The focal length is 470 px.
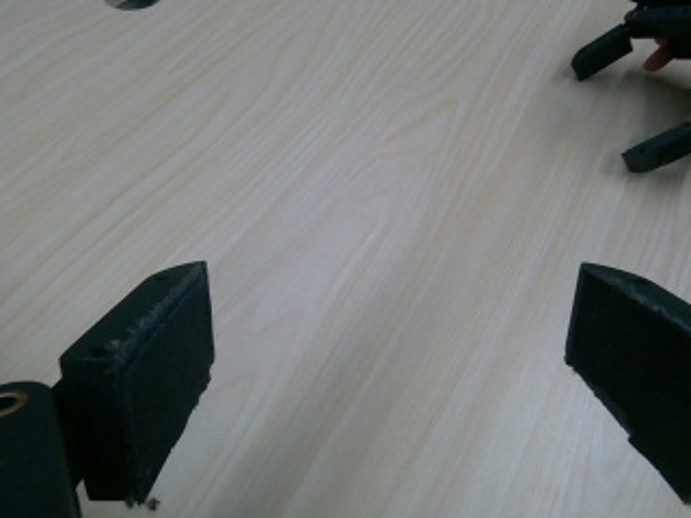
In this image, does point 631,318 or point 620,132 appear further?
point 620,132

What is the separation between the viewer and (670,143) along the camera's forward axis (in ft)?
0.928

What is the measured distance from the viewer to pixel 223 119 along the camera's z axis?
1.054 ft

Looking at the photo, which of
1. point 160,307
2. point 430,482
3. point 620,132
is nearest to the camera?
point 160,307

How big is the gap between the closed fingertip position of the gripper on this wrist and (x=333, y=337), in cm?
13.7

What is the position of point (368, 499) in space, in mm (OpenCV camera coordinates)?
(10, 108, 208)

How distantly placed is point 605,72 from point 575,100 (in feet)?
0.154

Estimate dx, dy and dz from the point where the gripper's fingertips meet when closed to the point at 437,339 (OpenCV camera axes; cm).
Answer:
(3.8, 3.5, 13.4)

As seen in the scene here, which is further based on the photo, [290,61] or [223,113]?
[290,61]

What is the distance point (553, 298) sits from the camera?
26.3 centimetres

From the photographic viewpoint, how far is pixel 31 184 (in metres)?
0.287

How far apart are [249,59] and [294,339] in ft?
0.747

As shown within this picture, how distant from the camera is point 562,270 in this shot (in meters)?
0.273

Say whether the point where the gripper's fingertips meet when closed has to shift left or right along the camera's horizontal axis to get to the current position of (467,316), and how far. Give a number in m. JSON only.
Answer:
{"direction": "right", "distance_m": 0.056}

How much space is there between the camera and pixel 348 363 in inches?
9.40

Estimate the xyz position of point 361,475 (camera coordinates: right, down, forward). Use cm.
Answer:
(0.7, 9.9, 21.3)

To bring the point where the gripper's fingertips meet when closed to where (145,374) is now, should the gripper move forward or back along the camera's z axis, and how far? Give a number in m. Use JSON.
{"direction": "back", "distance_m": 0.044}

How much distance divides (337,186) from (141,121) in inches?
5.63

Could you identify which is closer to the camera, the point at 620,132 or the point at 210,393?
the point at 210,393

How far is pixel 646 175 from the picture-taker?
314 millimetres

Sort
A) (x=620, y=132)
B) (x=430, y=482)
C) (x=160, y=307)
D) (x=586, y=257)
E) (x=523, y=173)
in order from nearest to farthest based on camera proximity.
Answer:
(x=160, y=307) < (x=430, y=482) < (x=586, y=257) < (x=523, y=173) < (x=620, y=132)

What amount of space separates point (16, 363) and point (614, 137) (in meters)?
0.395

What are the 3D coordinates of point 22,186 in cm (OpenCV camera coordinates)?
(-19.6, -4.4, 28.5)

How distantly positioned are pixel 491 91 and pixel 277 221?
19.5 cm

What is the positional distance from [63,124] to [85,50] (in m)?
0.078

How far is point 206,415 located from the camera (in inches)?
8.77

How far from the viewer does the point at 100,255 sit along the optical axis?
0.263 meters
